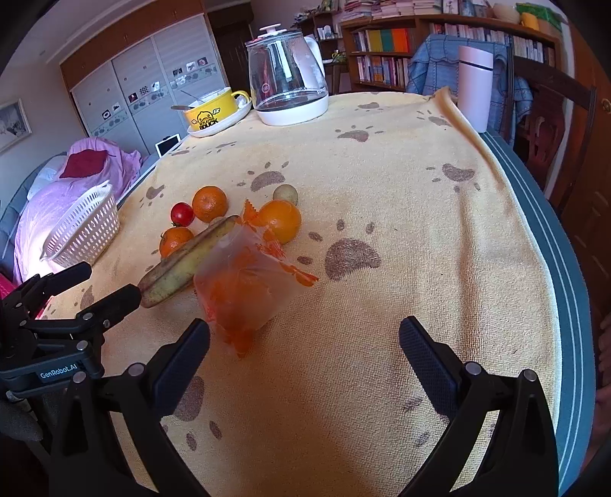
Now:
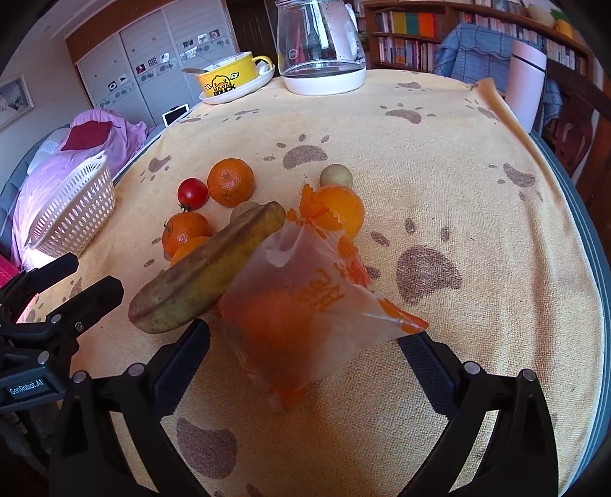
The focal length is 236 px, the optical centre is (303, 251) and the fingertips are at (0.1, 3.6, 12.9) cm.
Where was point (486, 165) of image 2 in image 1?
[424, 168]
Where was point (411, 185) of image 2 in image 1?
[347, 194]
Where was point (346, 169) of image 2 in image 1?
[291, 187]
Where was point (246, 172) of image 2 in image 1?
[220, 196]
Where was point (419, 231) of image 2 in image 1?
[348, 228]
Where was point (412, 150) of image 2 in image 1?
[354, 165]
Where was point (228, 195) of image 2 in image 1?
[207, 214]
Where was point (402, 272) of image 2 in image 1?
[329, 258]
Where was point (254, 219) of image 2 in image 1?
[218, 226]
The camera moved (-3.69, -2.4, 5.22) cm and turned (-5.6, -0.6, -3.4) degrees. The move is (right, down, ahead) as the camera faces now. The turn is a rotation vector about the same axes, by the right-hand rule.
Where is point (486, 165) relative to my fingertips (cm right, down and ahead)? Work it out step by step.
In image 1: (424, 168)
Lens distortion: too large to triangulate
Depth ≈ 17.4 cm
Right of the camera ≈ 18.7 cm
Down from the camera ≈ -8.8 cm
Offset = (right, down, depth) - fingertips = (18.7, -8.8, 17.4) - (0.1, 3.6, 12.9) = (18.6, -12.4, 4.5) cm
Between the fingers? no
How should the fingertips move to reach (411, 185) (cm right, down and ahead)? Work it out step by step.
In image 1: (347, 194)
Lens distortion: too large to triangulate
Depth ≈ 17.2 cm
Right of the camera ≈ 8.8 cm
Down from the camera ≈ -5.4 cm
Offset = (right, down, depth) - fingertips = (8.8, -5.4, 17.2) - (0.1, 3.6, 12.9) = (8.7, -9.0, 4.3) cm
Between the fingers? no
